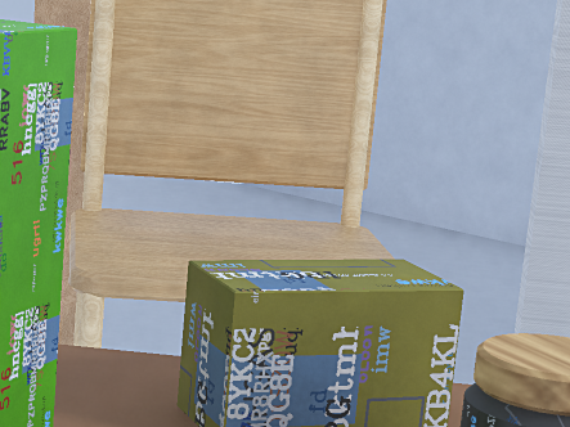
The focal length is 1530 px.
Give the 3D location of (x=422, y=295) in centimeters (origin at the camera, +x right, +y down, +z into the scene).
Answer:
(6.8, 4.0, 76.1)

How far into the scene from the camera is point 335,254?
205.8 cm

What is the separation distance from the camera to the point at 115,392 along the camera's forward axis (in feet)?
2.640

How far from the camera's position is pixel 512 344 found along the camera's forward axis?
58.6cm

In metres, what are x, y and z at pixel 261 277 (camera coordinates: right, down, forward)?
(-0.011, 0.031, 0.754)

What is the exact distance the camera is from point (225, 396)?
72.9cm

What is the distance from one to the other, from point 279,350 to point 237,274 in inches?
1.80

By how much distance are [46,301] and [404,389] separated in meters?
0.218

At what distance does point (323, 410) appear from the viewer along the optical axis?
75.2 cm

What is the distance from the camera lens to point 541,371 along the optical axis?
0.553 metres

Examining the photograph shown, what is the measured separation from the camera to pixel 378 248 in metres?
2.117

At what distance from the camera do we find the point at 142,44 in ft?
7.124

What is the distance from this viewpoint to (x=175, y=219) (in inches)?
86.31

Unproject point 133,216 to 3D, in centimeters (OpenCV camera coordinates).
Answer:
(-21.7, 0.4, 218.3)
